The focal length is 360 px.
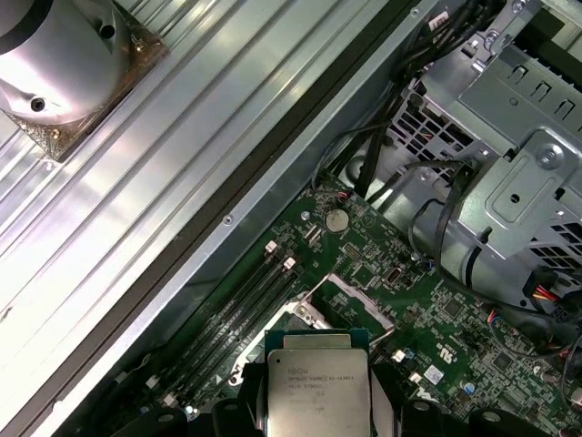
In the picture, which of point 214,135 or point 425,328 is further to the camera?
point 214,135

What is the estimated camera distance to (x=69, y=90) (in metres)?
0.323

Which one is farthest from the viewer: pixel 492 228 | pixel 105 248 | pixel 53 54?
pixel 105 248

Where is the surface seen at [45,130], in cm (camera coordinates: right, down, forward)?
(-24.3, -9.2, 35.2)

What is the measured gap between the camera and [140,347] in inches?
10.24

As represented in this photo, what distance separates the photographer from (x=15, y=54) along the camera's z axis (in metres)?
0.271

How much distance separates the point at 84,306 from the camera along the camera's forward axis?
1.133ft

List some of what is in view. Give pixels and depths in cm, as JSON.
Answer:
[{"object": "cpu", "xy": [319, 392], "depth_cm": 14.2}]

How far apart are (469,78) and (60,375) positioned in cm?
29.3

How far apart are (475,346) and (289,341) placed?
220 millimetres

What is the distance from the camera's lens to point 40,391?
0.162m

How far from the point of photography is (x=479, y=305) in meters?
0.303

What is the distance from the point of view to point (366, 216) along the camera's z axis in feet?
1.037

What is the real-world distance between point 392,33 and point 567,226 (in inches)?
7.24

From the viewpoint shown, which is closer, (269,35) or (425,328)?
(425,328)

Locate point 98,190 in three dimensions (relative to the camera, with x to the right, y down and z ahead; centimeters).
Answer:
(-19.2, -3.3, 35.6)

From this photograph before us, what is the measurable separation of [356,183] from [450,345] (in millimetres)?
162

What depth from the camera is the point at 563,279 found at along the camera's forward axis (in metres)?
0.311
